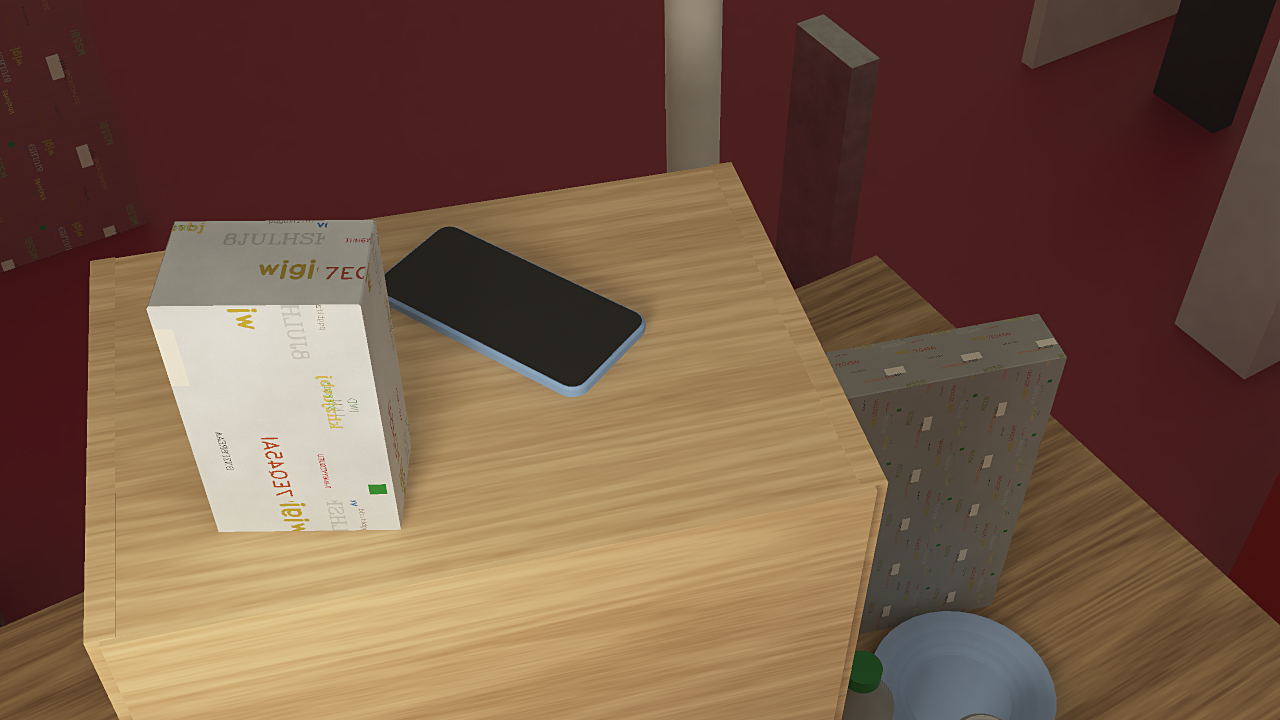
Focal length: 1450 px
(1) So how far away from us is the point at 216,710 in this picture? (Unit: m)
Solution: 0.8 metres
(2) For the box near 949,456 and the phone near 512,310, whose distance to the camera is larger?
Solution: the box
(3) Between the point at 985,514 and the phone near 512,310, how far is it? (Unit: m)
Solution: 0.5 metres
